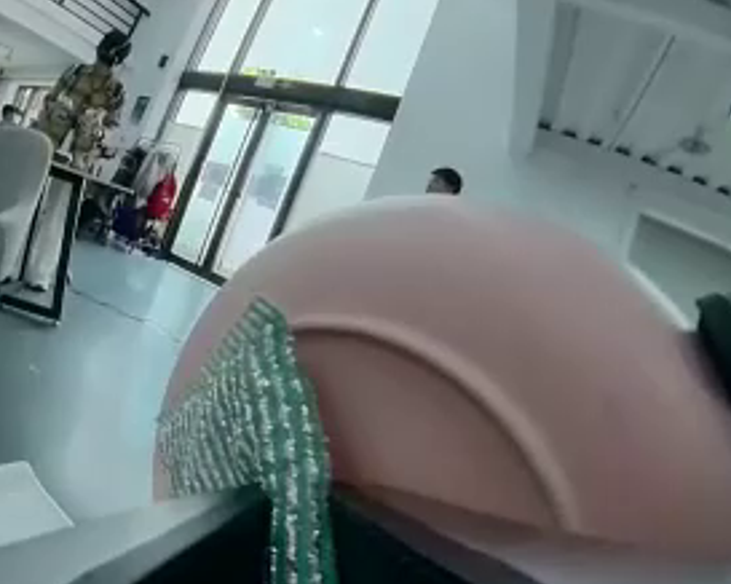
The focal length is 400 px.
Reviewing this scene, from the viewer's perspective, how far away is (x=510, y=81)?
11.272 feet

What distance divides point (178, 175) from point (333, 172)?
2.022m

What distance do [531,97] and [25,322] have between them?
3.237m

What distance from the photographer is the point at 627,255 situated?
10.627 ft

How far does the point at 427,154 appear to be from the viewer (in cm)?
360.1

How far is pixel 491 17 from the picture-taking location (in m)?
3.466

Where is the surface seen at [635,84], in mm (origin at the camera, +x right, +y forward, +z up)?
(1769, 2250, 1295)

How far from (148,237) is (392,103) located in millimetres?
3039

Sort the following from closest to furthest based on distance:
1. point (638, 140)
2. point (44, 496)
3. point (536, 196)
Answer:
1. point (44, 496)
2. point (638, 140)
3. point (536, 196)

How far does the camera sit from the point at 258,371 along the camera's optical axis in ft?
0.362

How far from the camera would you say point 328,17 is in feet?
13.566

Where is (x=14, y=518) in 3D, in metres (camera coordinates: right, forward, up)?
(-0.260, 0.213, -0.179)

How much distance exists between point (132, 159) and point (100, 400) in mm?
3833

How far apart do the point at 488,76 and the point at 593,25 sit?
163.9cm

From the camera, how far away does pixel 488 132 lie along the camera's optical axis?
11.438ft

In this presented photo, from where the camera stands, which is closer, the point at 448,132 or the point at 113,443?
the point at 113,443

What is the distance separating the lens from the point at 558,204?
11.001ft

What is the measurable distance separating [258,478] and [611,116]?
351.2cm

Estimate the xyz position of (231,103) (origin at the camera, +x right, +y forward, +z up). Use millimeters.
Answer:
(-1548, 4377, 2287)

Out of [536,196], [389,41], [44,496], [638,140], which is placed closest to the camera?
[44,496]

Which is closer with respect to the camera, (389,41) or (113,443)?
(113,443)

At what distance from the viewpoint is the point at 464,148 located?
3.528 metres

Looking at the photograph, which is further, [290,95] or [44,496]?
[290,95]
